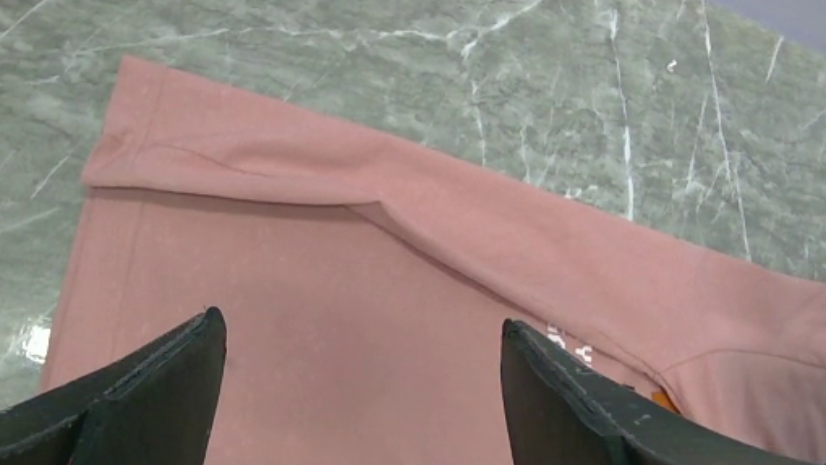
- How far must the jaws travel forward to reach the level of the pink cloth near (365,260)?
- 0.163 m in the pointing direction.
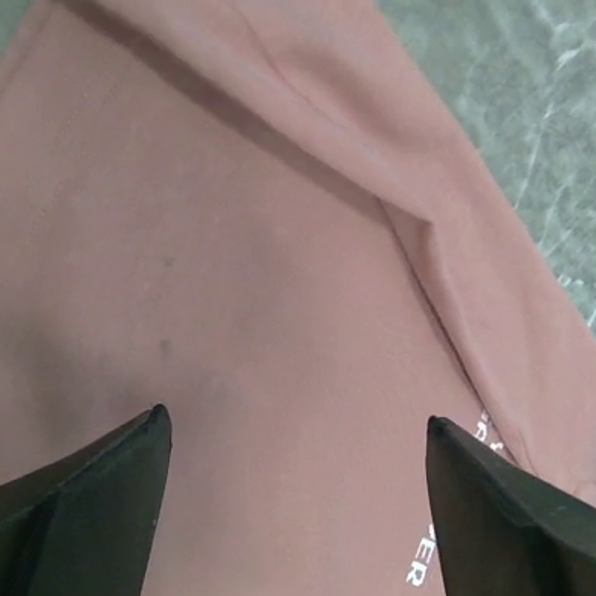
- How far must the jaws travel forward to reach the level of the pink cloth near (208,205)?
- 0.105 m in the pointing direction.
